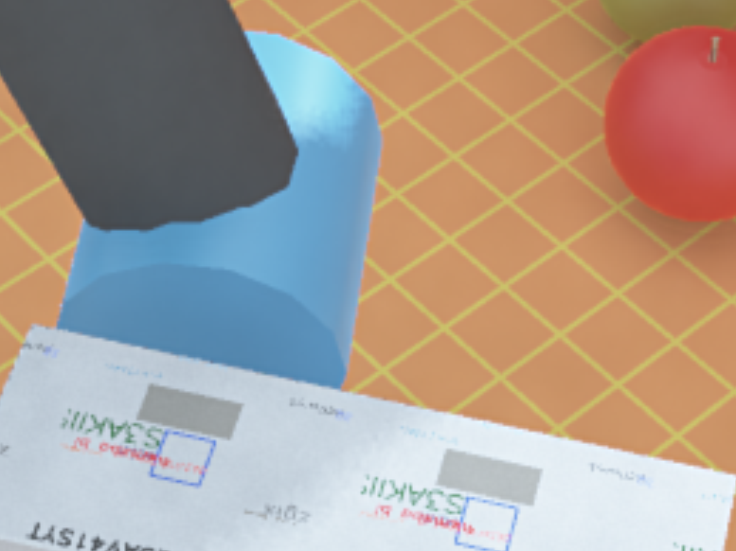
The depth offset of pixel (x=547, y=225) relative to pixel (x=152, y=24) is 12.4 in.
The picture puts pixel (x=734, y=149) at a depth of 34.4 in.
The camera depth at pixel (x=697, y=129) is 34.3 in.
Pixel (x=697, y=157) has a depth from the camera of 34.4 in.
From the look of it, pixel (x=137, y=330) is 25.9 in from the camera.
